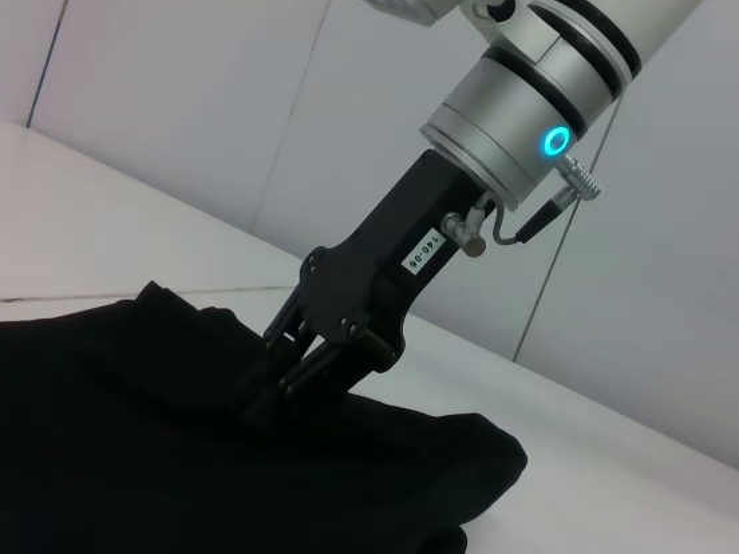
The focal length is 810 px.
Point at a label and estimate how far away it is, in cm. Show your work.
Position in the image: (431, 242)
Edge pixels: (409, 269), (439, 233)
Span in the image = sqrt((439 - 409)^2 + (269 - 233)^2) = 47 px
True span ≈ 2.5 cm
Depth = focal length * true span / span in the image = 810 * 2.5 / 47 = 43.1 cm
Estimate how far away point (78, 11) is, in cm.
111.4
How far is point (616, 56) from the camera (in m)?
0.406
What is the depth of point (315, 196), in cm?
99.5
